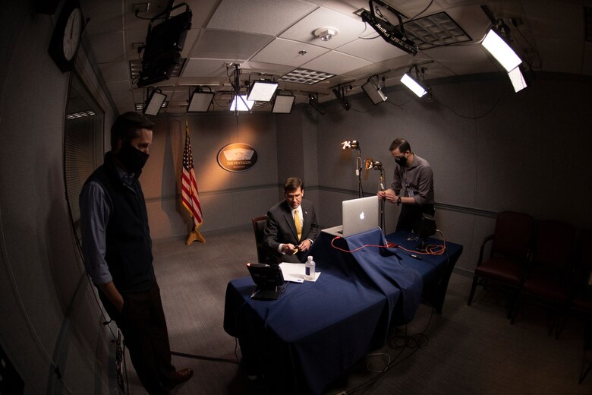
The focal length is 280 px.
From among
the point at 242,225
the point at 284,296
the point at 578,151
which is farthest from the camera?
the point at 242,225

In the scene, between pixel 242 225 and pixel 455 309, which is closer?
pixel 455 309

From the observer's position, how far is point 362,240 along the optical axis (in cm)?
226

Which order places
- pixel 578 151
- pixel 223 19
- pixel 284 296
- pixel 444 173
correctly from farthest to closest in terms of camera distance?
pixel 444 173 → pixel 578 151 → pixel 223 19 → pixel 284 296

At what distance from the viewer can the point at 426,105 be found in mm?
4211

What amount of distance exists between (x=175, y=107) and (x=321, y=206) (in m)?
3.77

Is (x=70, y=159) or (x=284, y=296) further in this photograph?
(x=70, y=159)

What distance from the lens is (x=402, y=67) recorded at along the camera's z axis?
3701 millimetres

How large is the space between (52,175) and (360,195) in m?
4.04

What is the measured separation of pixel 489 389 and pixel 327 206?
4.58 m

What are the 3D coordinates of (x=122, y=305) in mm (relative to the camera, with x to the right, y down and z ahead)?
(-1010, 630, 1621)

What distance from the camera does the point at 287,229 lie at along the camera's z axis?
2.78 m

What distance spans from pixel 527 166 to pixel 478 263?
131cm

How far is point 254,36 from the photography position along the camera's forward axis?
252 centimetres

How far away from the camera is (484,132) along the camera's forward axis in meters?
3.65

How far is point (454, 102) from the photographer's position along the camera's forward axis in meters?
3.89

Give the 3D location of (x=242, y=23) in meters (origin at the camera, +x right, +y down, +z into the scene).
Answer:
(-0.43, -1.41, 2.25)

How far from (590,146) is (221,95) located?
4.93 m

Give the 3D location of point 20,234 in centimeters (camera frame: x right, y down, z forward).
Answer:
(-103, 14, 104)

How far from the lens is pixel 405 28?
240cm

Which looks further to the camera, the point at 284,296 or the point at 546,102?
the point at 546,102

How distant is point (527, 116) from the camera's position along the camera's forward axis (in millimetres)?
3279

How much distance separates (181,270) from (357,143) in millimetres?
3664
